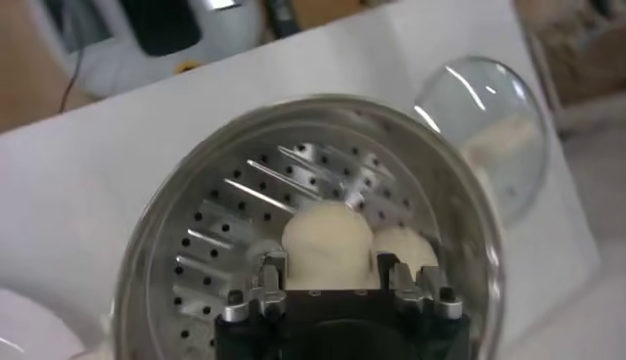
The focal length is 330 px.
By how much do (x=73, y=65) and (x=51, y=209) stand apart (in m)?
0.656

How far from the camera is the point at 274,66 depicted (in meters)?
0.448

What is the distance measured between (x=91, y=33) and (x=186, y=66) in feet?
0.816

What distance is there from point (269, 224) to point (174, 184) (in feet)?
0.287

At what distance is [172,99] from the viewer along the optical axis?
404mm

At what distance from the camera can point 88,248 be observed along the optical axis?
370 mm

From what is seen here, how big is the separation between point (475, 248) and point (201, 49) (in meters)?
0.892

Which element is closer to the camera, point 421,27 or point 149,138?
point 149,138

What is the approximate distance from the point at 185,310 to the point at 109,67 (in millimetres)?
823

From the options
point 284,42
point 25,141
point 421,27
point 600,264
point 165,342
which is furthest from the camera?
point 600,264

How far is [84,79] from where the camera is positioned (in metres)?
0.818

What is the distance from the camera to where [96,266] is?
37.2cm

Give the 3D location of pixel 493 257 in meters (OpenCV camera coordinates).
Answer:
(0.155, 0.065, 0.282)

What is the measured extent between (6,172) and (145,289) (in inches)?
9.97

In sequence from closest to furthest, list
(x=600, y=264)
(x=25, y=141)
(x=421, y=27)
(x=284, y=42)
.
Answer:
1. (x=25, y=141)
2. (x=284, y=42)
3. (x=421, y=27)
4. (x=600, y=264)

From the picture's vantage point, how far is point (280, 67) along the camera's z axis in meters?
0.450

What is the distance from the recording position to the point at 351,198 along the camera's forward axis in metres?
0.310

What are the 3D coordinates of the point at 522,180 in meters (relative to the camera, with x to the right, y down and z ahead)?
(0.363, -0.006, 0.568)

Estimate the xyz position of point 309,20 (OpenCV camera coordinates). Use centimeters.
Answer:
(-2.8, -65.0, 128.4)

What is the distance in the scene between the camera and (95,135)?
376 mm

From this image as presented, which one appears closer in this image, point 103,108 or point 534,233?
point 103,108

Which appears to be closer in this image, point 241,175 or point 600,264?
point 241,175

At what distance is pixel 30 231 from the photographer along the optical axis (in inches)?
13.92
